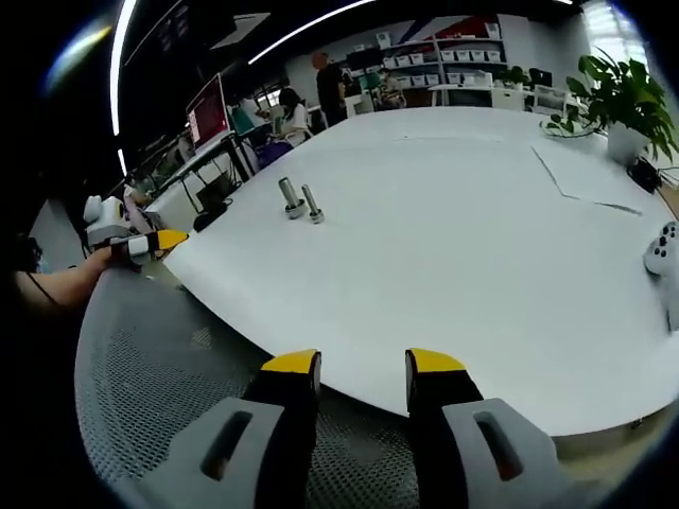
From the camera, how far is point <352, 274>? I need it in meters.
0.238 metres.
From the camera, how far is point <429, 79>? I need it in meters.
4.062 metres.
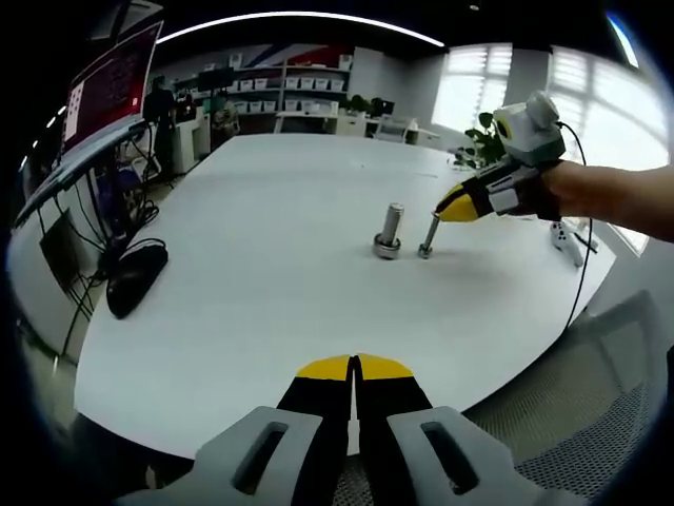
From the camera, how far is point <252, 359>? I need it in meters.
0.157 metres.
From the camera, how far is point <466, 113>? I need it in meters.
3.332 metres.
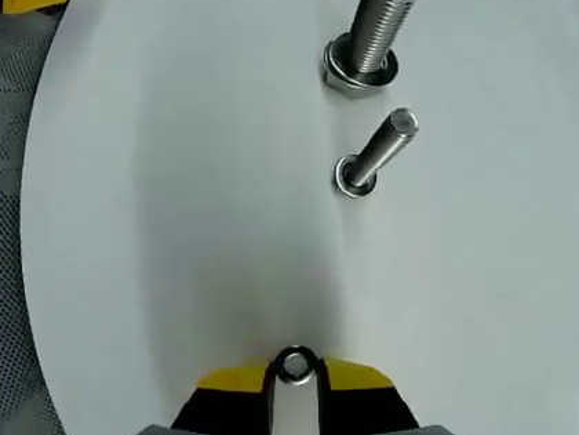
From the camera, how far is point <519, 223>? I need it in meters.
0.136 metres.
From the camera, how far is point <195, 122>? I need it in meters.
0.136 metres.
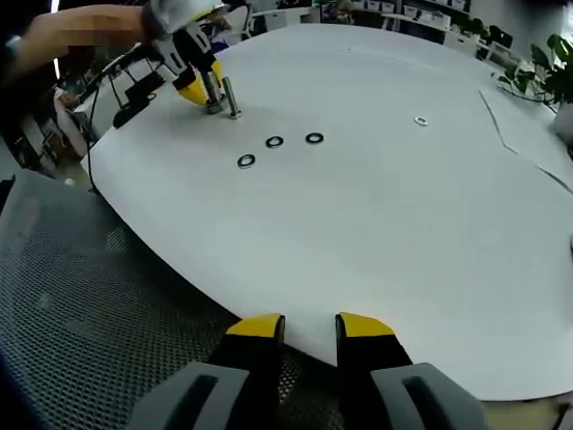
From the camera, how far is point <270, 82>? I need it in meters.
0.337 metres.
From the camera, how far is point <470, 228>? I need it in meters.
0.141 metres.
